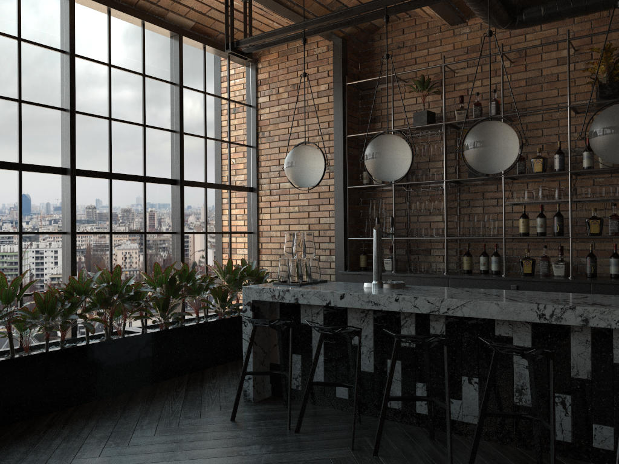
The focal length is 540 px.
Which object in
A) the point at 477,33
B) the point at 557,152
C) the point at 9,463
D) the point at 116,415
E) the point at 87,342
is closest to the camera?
the point at 9,463

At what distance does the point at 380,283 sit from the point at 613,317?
1.55 meters

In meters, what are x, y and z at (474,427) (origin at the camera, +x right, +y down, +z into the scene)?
(1.04, 1.23, 3.38)

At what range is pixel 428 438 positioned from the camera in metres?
3.39

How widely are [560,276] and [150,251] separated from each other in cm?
390

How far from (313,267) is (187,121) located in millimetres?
2459

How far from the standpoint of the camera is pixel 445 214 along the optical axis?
5301 mm

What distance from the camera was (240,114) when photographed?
21.4ft

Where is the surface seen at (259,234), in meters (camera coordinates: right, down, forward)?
(-0.62, 0.03, 6.64)

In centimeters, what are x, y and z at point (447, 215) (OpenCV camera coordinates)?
(137, -16, 532)

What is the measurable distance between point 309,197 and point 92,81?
257cm

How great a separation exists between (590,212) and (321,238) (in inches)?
107

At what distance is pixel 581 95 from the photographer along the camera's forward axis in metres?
4.94

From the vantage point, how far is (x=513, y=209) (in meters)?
5.28

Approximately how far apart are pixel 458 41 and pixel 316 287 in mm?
3266

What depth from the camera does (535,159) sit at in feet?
16.2

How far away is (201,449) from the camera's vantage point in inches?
128

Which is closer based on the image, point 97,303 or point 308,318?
point 308,318

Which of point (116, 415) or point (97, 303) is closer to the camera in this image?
point (116, 415)

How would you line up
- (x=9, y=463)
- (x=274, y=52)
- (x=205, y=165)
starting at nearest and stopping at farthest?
(x=9, y=463), (x=205, y=165), (x=274, y=52)

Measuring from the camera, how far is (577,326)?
9.92ft

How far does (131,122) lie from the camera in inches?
206
